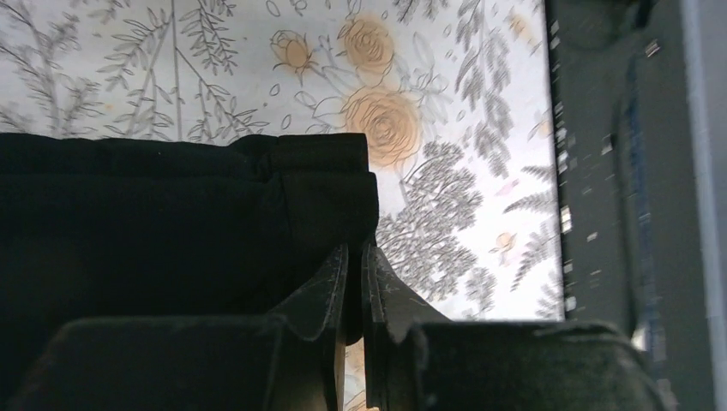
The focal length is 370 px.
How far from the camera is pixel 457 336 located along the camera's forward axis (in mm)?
33

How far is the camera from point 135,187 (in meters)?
0.136

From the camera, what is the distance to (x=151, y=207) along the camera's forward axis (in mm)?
136

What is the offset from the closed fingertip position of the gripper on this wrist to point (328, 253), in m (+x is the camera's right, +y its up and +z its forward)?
(-0.012, 0.001, -0.003)

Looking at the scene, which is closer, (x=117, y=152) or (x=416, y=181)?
(x=117, y=152)

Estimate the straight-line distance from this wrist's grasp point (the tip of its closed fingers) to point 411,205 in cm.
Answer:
5.0

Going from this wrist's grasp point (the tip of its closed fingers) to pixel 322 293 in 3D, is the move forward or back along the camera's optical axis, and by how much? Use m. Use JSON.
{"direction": "back", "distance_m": 0.057}

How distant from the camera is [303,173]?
146 mm

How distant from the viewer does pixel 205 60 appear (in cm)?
16.1

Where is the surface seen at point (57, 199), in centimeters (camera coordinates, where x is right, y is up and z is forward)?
(-10.9, 0.4, 12.9)

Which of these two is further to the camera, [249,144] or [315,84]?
[315,84]

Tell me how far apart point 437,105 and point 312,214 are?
0.097m

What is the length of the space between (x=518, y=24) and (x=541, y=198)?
104 mm

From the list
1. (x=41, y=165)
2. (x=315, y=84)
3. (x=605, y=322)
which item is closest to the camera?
(x=41, y=165)

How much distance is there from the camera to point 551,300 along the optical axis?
209 millimetres

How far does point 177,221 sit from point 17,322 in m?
0.062

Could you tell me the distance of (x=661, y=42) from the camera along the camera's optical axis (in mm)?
250

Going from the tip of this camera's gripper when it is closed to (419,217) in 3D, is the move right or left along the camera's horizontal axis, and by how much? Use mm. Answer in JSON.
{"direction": "right", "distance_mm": 30}

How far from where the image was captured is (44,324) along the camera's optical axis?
129mm

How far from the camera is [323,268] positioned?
0.114m

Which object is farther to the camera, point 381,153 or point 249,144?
point 381,153

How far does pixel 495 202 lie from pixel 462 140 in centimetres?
3.8

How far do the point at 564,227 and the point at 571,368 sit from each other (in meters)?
0.210

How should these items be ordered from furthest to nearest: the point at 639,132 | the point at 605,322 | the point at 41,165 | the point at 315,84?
the point at 639,132 → the point at 605,322 → the point at 315,84 → the point at 41,165

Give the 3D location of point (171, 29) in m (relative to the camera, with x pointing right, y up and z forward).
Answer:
(-0.084, 0.078, 0.157)

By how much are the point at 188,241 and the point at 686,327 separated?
11.74 inches

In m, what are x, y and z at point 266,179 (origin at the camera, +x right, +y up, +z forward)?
(-0.039, 0.012, 0.145)
